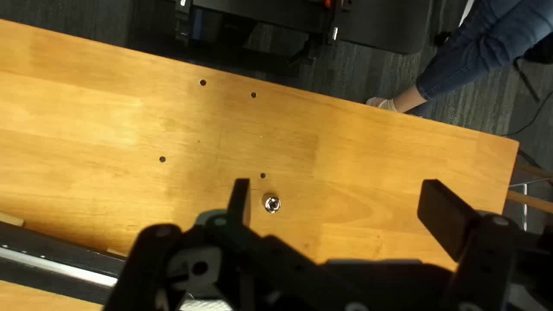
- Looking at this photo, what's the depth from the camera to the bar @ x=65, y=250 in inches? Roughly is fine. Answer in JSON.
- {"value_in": 16}
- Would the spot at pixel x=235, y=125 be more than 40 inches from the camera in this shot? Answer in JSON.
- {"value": false}
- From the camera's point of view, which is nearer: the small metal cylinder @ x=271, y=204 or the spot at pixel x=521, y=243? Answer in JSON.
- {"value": "spot at pixel x=521, y=243"}
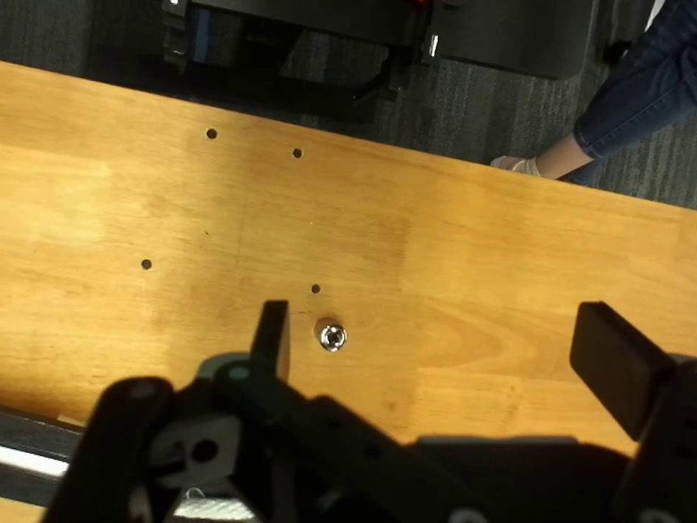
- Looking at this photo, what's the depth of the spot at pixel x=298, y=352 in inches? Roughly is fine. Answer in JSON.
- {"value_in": 21}
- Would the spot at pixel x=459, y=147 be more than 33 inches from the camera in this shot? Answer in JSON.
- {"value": true}
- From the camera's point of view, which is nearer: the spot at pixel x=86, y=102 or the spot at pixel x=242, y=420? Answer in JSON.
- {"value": "spot at pixel x=242, y=420"}
